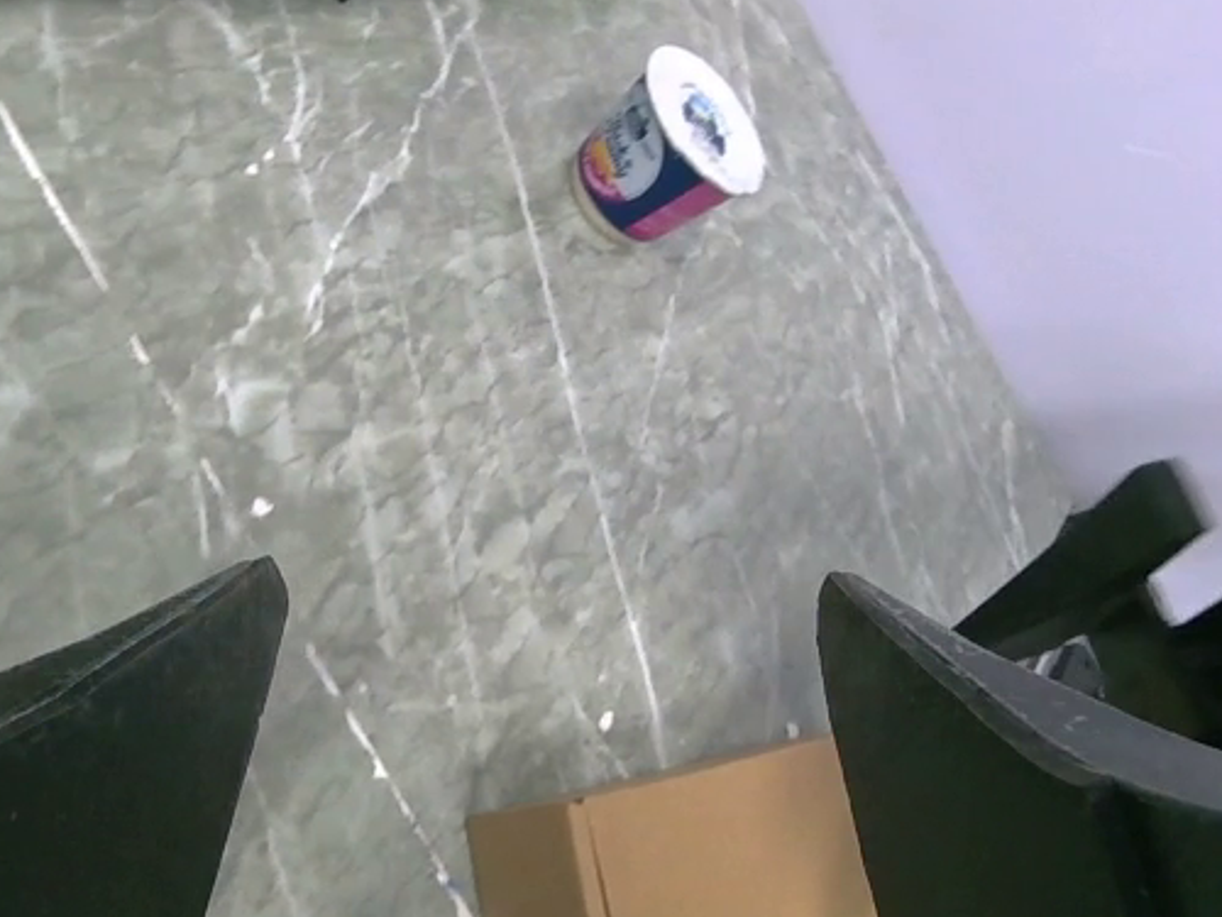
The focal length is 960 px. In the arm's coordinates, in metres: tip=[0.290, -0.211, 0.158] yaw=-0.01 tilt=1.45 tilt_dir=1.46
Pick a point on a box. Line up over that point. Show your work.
Box: pixel (687, 910)
Spot straight below the gripper: (203, 758)
Offset right in the image: about 0.125 m
Offset up in the image: about -0.030 m
Image right, in the arm's axes = (cos(yaw), sin(yaw)) = (cos(-0.01), sin(-0.01)) = (1.000, -0.010)
Image up, in the arm's axes = (-sin(yaw), cos(yaw)) = (0.010, 1.000)
Move = offset right * image right + offset up * image up = 0.125 * (1.000, -0.010) + (-0.030) * (0.010, 1.000) = (0.125, -0.031) m
New position = tip + move = (0.290, -0.211) + (0.125, -0.031) = (0.415, -0.242) m
Length of the move = sqrt(0.125^2 + (-0.031)^2) = 0.129 m
Lined up before moving (within 0.02 m)? 0.129 >= 0.02, so no
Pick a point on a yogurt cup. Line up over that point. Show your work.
Yogurt cup: pixel (675, 150)
Spot straight below the gripper: (203, 758)
Offset right in the image: about 0.115 m
Offset up in the image: about 0.250 m
Image right, in the arm's axes = (cos(yaw), sin(yaw)) = (cos(-0.01), sin(-0.01)) = (1.000, -0.010)
Image up, in the arm's axes = (-sin(yaw), cos(yaw)) = (0.010, 1.000)
Move = offset right * image right + offset up * image up = 0.115 * (1.000, -0.010) + 0.250 * (0.010, 1.000) = (0.118, 0.249) m
New position = tip + move = (0.290, -0.211) + (0.118, 0.249) = (0.408, 0.038) m
Length of the move = sqrt(0.118^2 + 0.249^2) = 0.276 m
Lined up before moving (within 0.02 m)? 0.276 >= 0.02, so no
